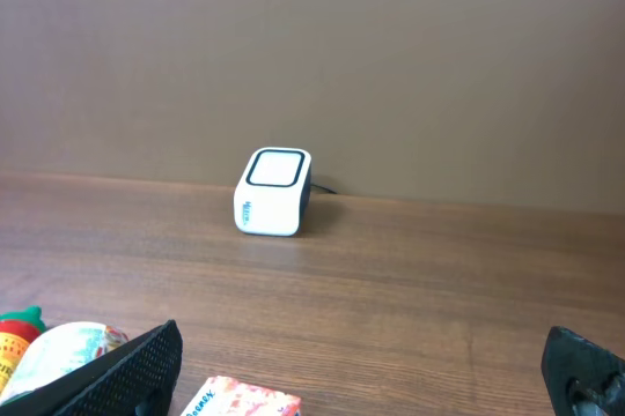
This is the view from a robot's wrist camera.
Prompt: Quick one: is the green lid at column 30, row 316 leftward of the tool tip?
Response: yes

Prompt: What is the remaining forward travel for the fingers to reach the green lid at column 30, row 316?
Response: ~17.0 centimetres

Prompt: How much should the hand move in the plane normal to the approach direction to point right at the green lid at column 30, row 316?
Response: left 27.7 centimetres and down 14.0 centimetres

